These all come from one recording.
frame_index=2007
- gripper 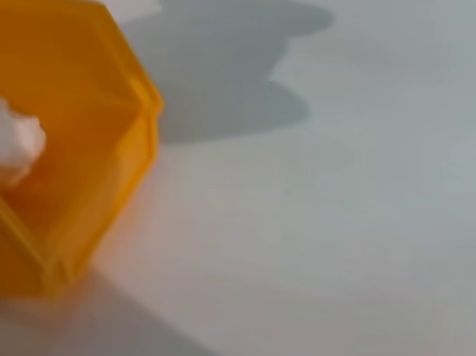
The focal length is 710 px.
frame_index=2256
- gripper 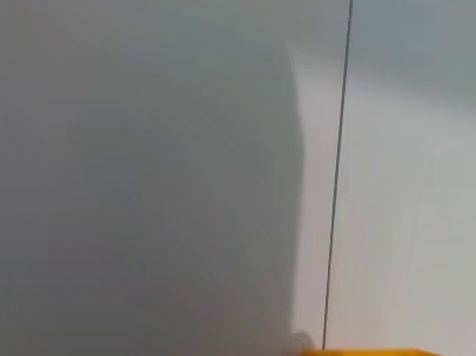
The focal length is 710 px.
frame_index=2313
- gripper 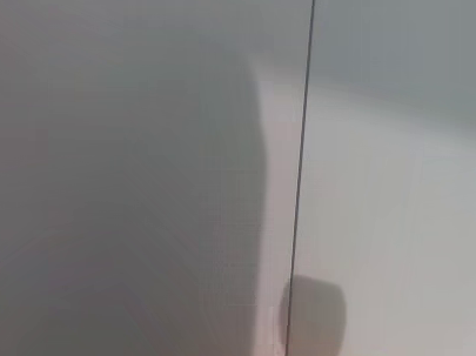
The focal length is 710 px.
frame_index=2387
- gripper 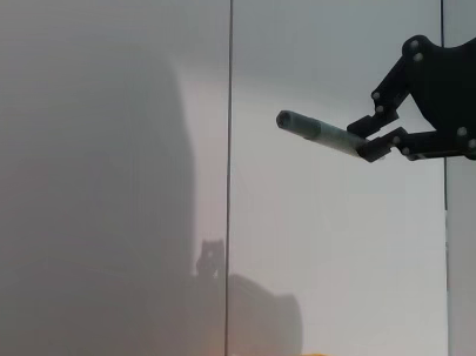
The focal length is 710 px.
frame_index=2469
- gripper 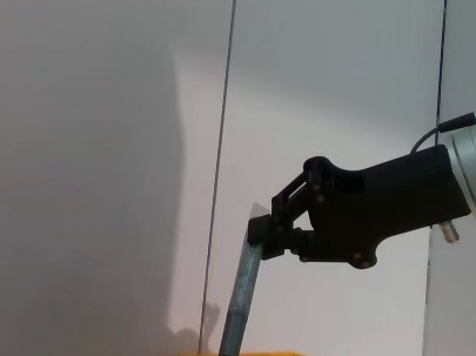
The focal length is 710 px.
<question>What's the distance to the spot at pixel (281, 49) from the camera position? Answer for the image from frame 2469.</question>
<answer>around 28.0 inches</answer>
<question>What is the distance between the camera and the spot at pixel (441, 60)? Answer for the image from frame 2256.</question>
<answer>around 29.9 inches</answer>
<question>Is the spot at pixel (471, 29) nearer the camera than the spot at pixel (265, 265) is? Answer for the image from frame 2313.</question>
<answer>nope</answer>
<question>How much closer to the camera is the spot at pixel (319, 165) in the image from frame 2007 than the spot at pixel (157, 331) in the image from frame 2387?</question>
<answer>3.6 inches</answer>
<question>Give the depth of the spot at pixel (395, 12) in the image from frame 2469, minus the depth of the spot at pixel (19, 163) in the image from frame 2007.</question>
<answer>17.1 inches</answer>
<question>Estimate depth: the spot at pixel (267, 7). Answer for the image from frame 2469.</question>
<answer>around 27.3 inches</answer>
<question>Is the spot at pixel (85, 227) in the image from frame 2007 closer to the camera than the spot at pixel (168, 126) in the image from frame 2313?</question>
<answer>yep</answer>
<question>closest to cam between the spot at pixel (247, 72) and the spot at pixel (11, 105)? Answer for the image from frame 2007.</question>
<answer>the spot at pixel (11, 105)</answer>
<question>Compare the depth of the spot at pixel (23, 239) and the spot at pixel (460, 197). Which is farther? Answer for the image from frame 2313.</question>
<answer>the spot at pixel (460, 197)</answer>
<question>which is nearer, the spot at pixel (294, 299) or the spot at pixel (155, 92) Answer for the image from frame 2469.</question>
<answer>the spot at pixel (155, 92)</answer>
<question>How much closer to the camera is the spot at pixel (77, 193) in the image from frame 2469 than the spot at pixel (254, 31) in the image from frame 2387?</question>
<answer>5.6 inches</answer>
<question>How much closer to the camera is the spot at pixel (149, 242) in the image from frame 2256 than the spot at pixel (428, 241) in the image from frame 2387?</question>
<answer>13.9 inches</answer>
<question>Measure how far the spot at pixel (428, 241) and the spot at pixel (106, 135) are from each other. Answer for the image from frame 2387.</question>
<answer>around 19.2 inches</answer>
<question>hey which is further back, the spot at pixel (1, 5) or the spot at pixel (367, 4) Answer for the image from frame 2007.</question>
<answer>the spot at pixel (367, 4)</answer>
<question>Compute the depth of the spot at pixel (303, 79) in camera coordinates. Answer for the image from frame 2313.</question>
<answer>around 26.0 inches</answer>
